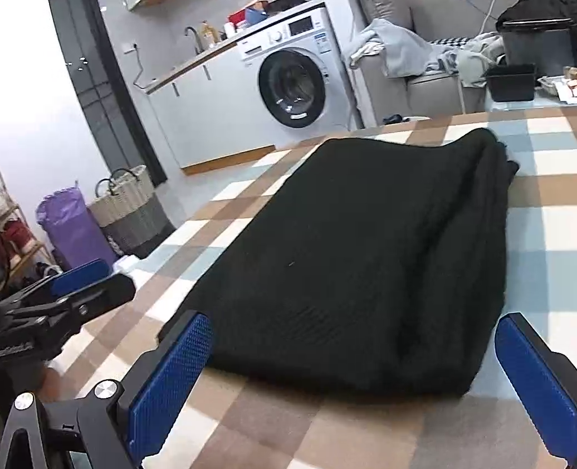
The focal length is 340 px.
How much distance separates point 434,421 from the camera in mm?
152

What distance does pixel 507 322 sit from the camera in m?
0.09

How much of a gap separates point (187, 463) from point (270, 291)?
155 mm

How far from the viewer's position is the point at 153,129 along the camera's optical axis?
328.0 centimetres

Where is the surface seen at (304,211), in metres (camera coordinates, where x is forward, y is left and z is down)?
(0.372, -0.017, -0.025)

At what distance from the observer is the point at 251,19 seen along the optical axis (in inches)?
86.72

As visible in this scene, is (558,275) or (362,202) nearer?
(558,275)

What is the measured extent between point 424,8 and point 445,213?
8.046 feet

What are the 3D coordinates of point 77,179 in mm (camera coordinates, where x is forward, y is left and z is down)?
(1800, 1339, -315)

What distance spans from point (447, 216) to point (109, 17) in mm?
3702

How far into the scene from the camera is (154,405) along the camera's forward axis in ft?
0.25

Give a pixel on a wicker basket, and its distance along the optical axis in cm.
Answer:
(130, 205), 162.6 cm

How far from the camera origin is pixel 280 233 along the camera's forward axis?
35.5 centimetres

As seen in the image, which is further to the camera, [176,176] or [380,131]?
[176,176]

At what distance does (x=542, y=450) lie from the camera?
4.13 inches

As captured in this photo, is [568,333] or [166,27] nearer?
[568,333]

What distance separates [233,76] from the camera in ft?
8.14

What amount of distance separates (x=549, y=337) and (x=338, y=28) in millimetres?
2136
